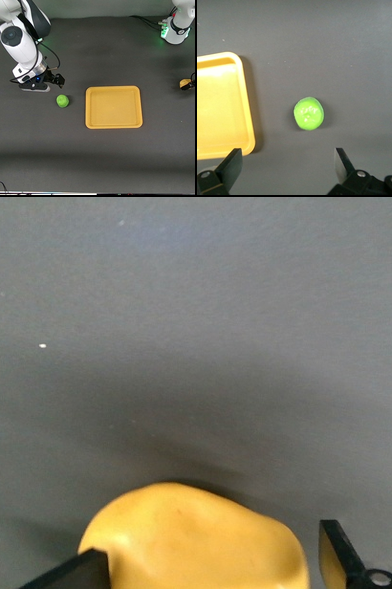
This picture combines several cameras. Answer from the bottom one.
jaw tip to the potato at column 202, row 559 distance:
1.1 in
